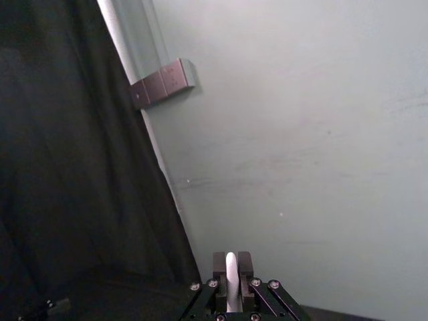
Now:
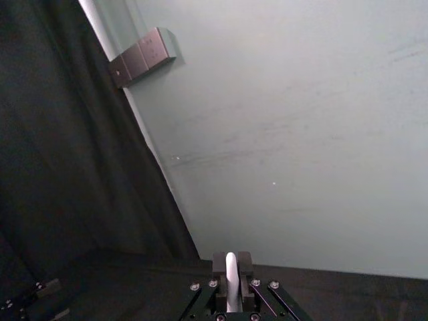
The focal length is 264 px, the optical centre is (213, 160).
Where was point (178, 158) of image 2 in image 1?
[188, 181]
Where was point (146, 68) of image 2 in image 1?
[165, 94]
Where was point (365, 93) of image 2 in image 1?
[375, 136]
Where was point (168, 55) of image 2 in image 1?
[187, 84]
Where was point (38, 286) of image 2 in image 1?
[49, 304]
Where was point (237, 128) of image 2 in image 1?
[249, 158]
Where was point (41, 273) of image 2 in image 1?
[45, 287]
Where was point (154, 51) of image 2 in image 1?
[174, 79]
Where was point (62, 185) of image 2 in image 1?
[74, 200]
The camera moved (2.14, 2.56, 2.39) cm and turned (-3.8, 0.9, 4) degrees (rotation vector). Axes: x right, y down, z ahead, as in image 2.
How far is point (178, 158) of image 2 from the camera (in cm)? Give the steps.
Match in image 1: (188, 181)
Lens distortion: small
Corrected for the turn = (188, 181) rotated by (3.8, -0.9, -4) degrees = (185, 165)
Disparity in x = 185 - 178 = 7 px, too small to triangulate
Depth by eye ≈ 92.1 cm
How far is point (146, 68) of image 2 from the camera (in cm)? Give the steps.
Match in image 1: (165, 94)
Lens distortion: small
Corrected for the turn = (165, 94) rotated by (3.8, -0.9, -4) degrees = (155, 79)
Disparity in y = 79 - 68 = 11 px
Pixels from centre = 79 - 160 = -81 px
Depth = (focal length · move down - pixels from centre · move ahead) / disparity = (264 · 2.56 - (-81) · 2.39) / 11 = (675.84 - (-193.59)) / 11 = 869.43 / 11 = 79.0 cm
